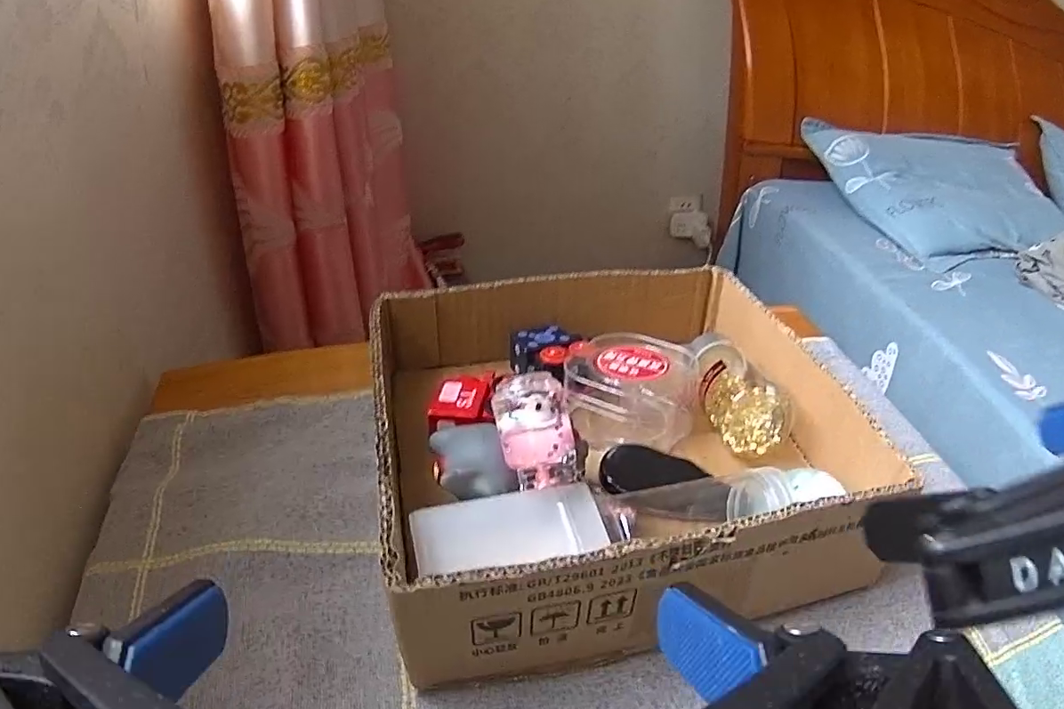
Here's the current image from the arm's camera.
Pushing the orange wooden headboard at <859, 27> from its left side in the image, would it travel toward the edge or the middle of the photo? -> the edge
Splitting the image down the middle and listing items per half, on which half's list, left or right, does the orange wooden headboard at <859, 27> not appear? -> left
